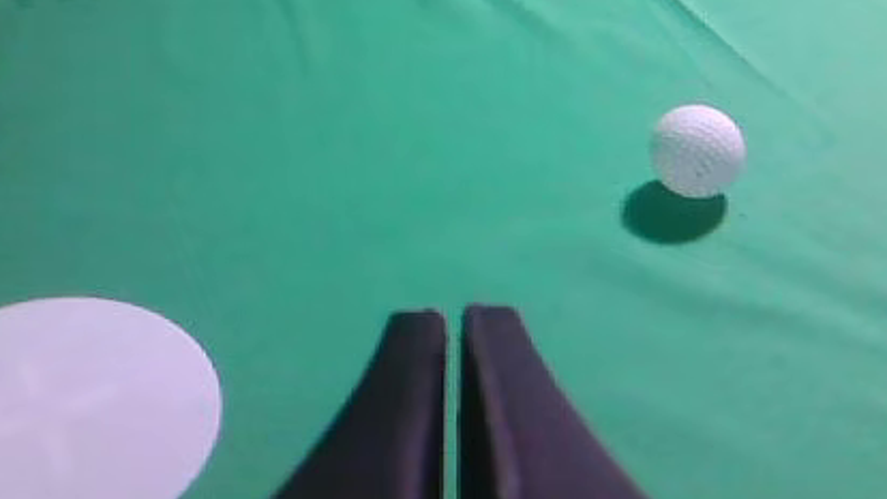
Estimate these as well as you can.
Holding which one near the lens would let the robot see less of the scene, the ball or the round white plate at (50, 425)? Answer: the round white plate
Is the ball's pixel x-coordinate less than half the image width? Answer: no
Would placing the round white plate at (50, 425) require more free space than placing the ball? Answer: yes
